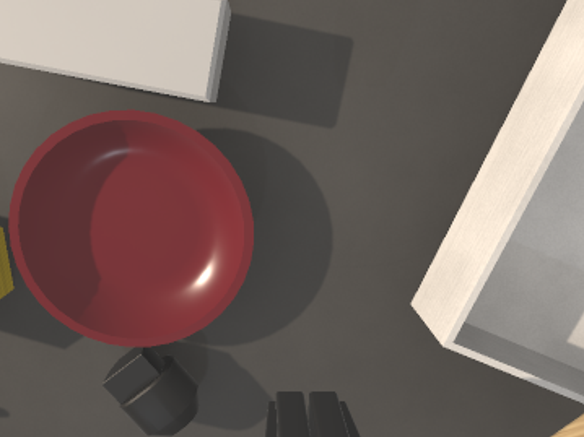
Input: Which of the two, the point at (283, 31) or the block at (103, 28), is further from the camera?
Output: the point at (283, 31)
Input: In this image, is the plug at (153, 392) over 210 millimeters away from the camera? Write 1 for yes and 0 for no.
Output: 0
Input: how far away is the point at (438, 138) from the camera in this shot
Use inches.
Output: 6 inches
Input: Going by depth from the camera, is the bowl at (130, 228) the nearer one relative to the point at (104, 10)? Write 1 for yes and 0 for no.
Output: 0
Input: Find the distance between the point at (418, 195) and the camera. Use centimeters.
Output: 16 centimeters
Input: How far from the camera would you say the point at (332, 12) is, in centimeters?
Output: 15 centimeters
